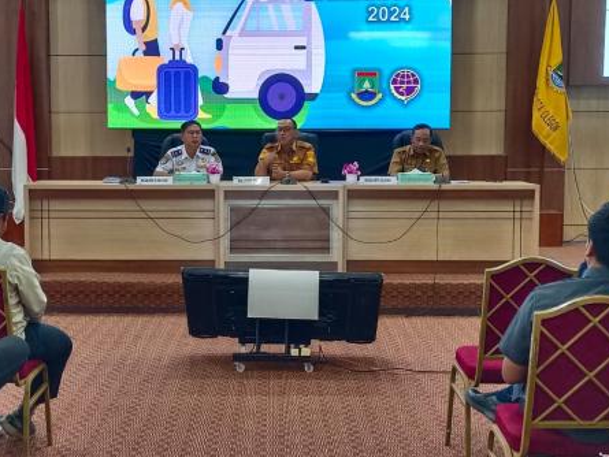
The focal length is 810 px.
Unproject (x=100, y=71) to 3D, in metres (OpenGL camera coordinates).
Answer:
(-1.77, 1.36, -6.90)

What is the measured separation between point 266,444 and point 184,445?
318mm

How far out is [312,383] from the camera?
392cm

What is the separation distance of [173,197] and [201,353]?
1250 millimetres

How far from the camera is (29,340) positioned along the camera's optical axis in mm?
2958

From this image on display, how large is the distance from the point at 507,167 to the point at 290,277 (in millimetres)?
3772

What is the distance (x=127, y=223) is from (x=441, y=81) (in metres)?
3.00

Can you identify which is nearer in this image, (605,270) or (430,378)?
(605,270)

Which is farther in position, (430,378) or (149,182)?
(149,182)

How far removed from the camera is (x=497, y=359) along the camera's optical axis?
2.94m

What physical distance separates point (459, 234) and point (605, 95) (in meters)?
2.67

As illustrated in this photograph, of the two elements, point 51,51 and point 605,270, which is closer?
point 605,270

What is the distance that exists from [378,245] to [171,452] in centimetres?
260

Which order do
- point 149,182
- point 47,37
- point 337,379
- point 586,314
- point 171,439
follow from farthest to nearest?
point 47,37 → point 149,182 → point 337,379 → point 171,439 → point 586,314

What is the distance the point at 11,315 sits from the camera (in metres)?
2.75

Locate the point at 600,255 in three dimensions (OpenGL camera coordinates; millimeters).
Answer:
(805, -72, -2266)

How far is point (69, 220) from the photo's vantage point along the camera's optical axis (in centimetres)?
522

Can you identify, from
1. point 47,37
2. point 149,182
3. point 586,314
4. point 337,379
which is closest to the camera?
point 586,314

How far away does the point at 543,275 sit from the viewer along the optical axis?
2.84 m

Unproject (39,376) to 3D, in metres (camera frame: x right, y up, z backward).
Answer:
(-1.03, -0.58, -3.09)

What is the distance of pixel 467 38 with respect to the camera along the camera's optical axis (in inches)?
275

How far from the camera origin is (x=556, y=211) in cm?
698

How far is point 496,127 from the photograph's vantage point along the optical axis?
7.10m
